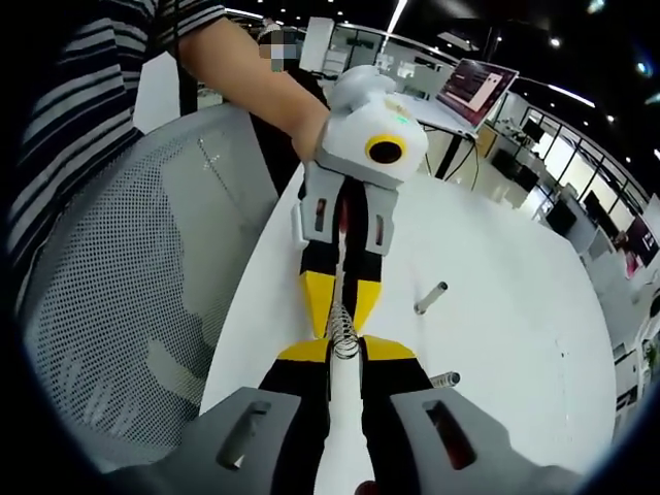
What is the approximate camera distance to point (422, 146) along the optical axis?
12.9 cm

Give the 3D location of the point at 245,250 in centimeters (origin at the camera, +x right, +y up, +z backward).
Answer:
(-12.9, -0.8, -28.4)

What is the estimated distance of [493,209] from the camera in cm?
51.0

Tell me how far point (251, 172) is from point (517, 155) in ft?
17.34

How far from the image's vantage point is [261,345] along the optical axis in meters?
0.19

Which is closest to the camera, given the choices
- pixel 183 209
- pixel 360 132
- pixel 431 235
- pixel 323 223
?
pixel 360 132

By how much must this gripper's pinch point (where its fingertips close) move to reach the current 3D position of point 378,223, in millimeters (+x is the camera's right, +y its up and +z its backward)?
(28, 79, -49)

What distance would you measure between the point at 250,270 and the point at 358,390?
7.17 inches

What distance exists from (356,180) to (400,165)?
0.05 meters

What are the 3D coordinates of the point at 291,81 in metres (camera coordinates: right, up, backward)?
(-0.055, 0.188, -0.197)

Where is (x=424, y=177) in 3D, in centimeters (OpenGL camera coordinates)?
(22.2, 17.4, -52.2)

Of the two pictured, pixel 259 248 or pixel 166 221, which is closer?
pixel 166 221

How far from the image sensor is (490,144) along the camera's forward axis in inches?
140.50

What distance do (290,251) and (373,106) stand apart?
0.21 metres

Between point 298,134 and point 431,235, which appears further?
point 431,235

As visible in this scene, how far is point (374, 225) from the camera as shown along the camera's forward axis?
6.78 inches

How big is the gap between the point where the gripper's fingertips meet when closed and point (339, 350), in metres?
0.01

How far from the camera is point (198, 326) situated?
0.632 feet

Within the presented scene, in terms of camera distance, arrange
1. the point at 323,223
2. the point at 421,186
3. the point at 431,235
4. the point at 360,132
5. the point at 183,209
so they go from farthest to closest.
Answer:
the point at 421,186
the point at 431,235
the point at 183,209
the point at 323,223
the point at 360,132

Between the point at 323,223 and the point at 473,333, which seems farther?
the point at 473,333

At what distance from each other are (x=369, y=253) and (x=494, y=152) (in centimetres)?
522.3

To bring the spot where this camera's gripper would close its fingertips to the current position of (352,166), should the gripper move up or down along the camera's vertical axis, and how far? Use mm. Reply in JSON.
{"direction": "up", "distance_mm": 120}

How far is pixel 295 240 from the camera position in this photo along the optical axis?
152 mm

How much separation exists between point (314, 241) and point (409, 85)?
18.007ft

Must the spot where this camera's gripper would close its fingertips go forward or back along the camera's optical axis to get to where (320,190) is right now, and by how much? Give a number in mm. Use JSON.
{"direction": "forward", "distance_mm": 34}

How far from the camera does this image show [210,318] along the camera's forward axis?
8.30 inches

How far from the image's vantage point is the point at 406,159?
13.9 cm
